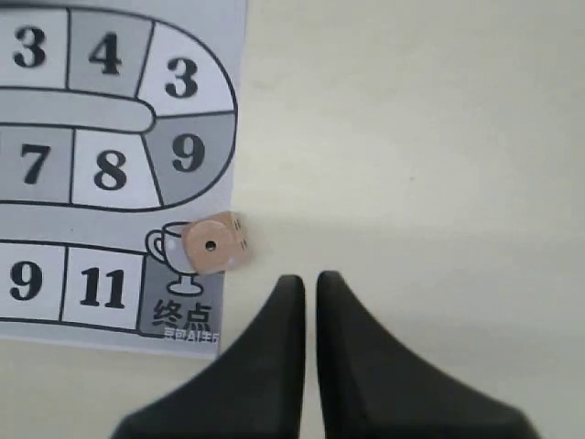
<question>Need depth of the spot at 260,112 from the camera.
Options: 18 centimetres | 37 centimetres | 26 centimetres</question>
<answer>26 centimetres</answer>
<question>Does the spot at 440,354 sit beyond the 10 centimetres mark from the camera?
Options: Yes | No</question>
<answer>Yes</answer>
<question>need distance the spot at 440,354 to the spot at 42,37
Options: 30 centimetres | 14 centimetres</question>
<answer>30 centimetres</answer>
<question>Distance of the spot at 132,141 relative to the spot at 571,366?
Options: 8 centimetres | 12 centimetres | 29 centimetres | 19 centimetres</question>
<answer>29 centimetres</answer>
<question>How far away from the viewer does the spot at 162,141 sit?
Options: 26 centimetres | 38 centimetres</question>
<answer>26 centimetres</answer>
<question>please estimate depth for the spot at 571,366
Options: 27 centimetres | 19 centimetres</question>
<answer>27 centimetres</answer>
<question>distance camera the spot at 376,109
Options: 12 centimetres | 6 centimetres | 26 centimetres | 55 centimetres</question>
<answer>26 centimetres</answer>
